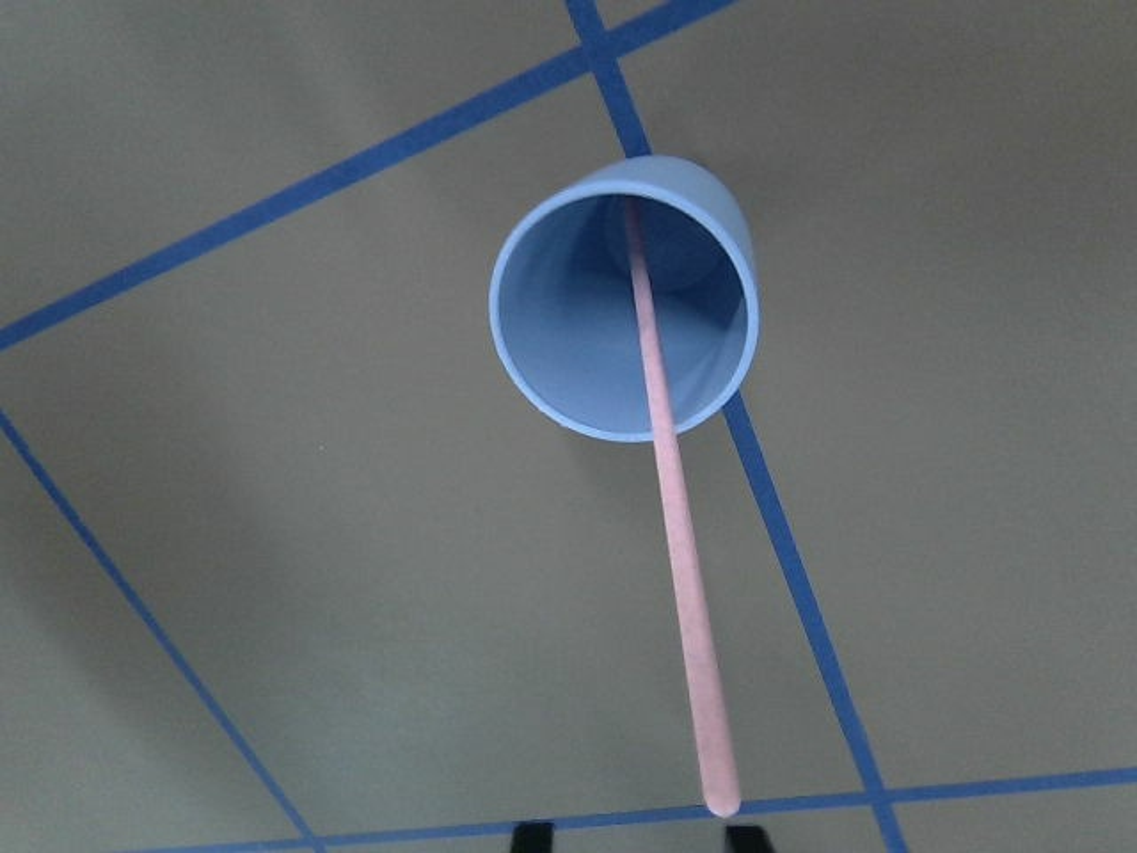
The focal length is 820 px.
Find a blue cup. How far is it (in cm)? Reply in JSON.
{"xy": [562, 310], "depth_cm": 29.1}
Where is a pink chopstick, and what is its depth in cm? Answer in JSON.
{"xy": [704, 685], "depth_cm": 16.0}
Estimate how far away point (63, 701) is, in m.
0.589
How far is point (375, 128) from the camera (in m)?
0.336
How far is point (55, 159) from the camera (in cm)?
38.0
